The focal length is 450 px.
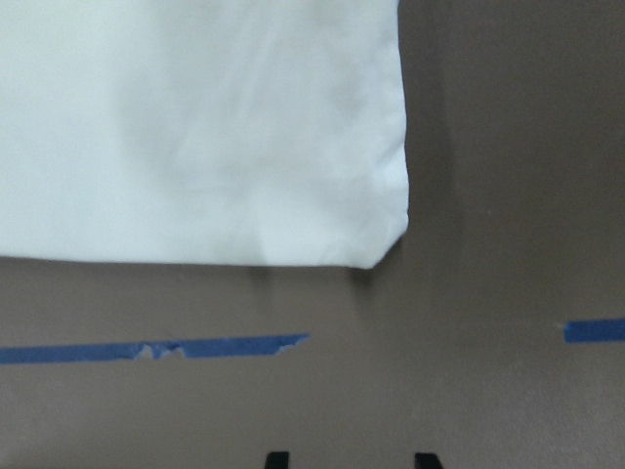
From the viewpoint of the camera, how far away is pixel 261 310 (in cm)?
22.3

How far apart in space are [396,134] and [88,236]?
0.165 meters

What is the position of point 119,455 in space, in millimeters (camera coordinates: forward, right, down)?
(253, -109, 125)

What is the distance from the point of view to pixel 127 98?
220 mm

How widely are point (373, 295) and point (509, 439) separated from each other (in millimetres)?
90

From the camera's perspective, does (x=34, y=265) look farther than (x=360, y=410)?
Yes

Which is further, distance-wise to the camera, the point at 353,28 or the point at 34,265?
the point at 34,265

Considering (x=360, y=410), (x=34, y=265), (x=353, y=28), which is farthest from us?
(x=34, y=265)

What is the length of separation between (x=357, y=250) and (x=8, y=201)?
0.189m

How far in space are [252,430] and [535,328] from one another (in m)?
0.147

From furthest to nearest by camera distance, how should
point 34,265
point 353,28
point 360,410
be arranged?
point 34,265 → point 360,410 → point 353,28

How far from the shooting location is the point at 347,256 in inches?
8.17

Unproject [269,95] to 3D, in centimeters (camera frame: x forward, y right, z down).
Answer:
(20.6, -2.0, -6.3)

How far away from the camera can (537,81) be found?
7.32 inches

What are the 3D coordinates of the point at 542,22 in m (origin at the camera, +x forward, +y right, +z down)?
(0.182, 0.093, -0.085)

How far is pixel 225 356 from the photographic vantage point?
0.231 m

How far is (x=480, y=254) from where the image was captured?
7.90 inches

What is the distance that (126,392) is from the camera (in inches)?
9.67

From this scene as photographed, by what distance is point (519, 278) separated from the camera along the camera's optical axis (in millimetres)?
199

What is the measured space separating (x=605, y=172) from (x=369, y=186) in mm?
97

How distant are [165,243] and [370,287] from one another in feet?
0.343

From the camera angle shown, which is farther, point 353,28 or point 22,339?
point 22,339

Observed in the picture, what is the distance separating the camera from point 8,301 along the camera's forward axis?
25.3 centimetres
